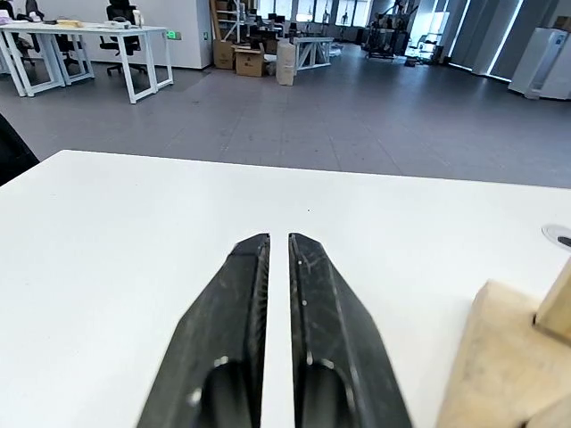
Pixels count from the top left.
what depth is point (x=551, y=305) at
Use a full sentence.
The camera is separated from point (x=551, y=305) by 7.0 inches.
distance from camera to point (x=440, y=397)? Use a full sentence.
Point (x=440, y=397) lies at roughly 6.7 inches from the camera.
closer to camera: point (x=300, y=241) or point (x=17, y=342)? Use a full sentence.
Depth-wise, of point (x=300, y=241) and point (x=17, y=342), the nearer is point (x=300, y=241).
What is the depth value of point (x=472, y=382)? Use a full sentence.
The distance from the camera to point (x=472, y=382) is 6.3 inches.
